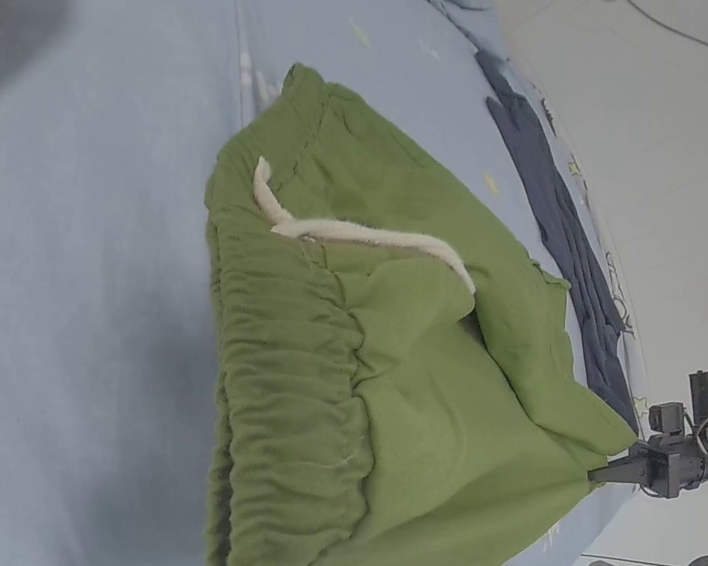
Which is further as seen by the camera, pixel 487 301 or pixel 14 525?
pixel 487 301

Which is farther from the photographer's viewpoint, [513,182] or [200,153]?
[513,182]

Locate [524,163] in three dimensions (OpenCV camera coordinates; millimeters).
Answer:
(281, -201, 653)

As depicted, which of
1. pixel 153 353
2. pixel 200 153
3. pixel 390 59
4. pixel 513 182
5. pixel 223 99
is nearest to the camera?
pixel 153 353

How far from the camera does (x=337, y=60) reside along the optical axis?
34.7cm

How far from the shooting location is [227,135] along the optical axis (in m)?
0.211

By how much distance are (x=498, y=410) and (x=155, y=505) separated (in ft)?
0.772

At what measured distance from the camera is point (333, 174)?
0.739 ft

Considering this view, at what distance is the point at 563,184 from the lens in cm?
82.0

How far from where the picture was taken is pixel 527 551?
0.965ft

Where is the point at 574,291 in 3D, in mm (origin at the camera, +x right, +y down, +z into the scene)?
(342, -1, 600)

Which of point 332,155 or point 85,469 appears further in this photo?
point 332,155

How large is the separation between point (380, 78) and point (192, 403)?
1.222 ft

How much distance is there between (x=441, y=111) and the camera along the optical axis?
1.570 feet

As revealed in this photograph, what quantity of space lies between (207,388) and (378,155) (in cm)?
19.8

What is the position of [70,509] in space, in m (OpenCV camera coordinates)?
(-0.091, 0.072, 0.089)

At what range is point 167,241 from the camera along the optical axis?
15.9 centimetres

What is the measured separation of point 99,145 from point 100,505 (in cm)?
15.7

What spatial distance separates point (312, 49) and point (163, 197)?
23.2cm

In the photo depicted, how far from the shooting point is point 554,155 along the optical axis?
96.4 cm

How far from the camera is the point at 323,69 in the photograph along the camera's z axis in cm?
32.1

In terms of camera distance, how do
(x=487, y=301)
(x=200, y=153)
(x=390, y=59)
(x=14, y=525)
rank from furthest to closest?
1. (x=390, y=59)
2. (x=487, y=301)
3. (x=200, y=153)
4. (x=14, y=525)

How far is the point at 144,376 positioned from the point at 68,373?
29mm
